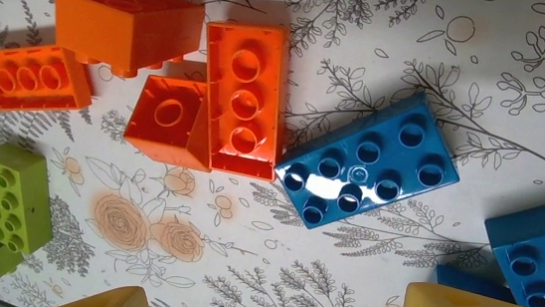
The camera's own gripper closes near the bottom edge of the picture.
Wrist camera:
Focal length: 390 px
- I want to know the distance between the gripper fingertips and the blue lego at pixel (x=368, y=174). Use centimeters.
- 7.0 cm
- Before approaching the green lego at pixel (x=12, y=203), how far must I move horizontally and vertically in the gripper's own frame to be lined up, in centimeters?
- left 15.1 cm, then down 4.9 cm
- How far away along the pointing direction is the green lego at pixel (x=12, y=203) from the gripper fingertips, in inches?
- 4.8 in
